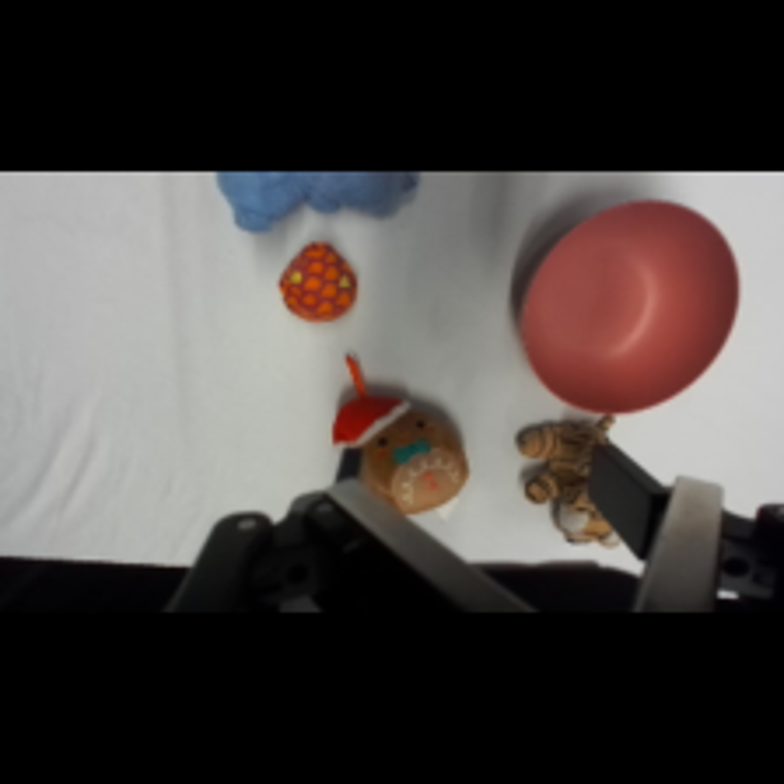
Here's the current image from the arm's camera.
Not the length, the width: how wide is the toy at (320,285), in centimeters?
5.6 centimeters
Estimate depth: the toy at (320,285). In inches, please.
13.7 inches
